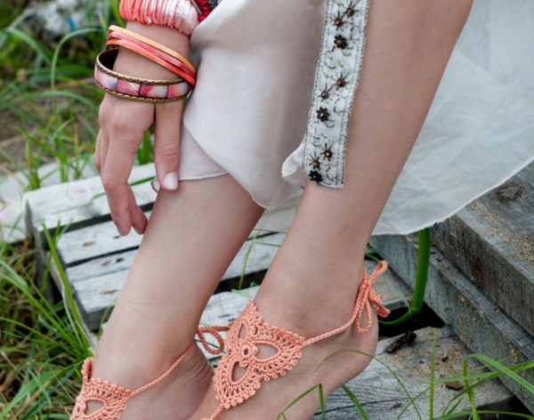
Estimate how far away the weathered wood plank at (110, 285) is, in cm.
147.3
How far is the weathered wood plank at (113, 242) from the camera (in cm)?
154.5
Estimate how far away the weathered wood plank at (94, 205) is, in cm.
161.8
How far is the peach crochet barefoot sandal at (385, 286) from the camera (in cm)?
138.9
